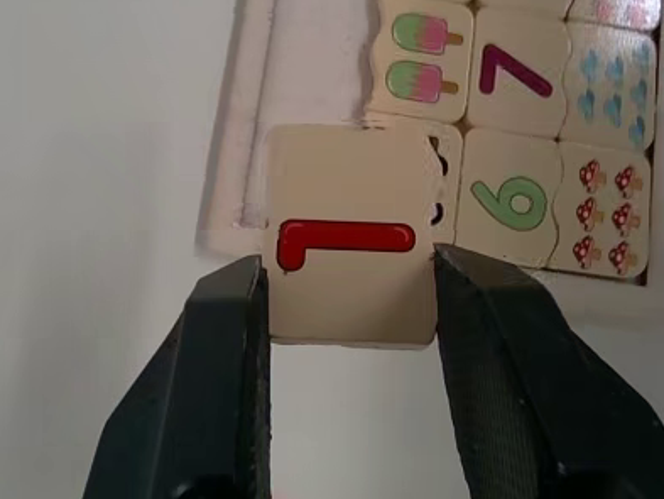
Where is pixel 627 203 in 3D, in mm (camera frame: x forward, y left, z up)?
(188, -82, 13)

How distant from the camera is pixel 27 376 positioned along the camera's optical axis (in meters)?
0.16

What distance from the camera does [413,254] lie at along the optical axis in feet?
0.33

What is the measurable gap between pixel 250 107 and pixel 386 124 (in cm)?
3.6

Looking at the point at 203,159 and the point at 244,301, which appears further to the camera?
the point at 203,159

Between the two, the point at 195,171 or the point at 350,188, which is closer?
the point at 350,188

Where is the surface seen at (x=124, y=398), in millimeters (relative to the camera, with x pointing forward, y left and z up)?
(71, 22, -16)

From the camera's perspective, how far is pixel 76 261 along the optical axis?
0.17m

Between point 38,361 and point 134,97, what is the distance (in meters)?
0.07

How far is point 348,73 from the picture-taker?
17.9 cm

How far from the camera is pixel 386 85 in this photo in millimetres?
179

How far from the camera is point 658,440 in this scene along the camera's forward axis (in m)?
0.06

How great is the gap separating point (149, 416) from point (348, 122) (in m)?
0.12

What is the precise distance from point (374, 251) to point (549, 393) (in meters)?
0.04

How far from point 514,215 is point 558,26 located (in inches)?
2.22

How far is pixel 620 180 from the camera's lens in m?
0.19

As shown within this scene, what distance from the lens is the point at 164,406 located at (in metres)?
0.07

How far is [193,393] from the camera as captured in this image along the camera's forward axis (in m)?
0.07

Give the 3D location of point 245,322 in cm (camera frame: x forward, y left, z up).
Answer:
(7.7, 1.0, -0.8)

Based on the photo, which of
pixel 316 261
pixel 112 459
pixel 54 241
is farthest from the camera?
pixel 54 241

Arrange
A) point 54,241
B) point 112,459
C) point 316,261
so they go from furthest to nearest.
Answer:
1. point 54,241
2. point 316,261
3. point 112,459

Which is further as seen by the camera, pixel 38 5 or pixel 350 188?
pixel 38 5

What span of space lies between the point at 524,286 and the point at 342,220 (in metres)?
0.03
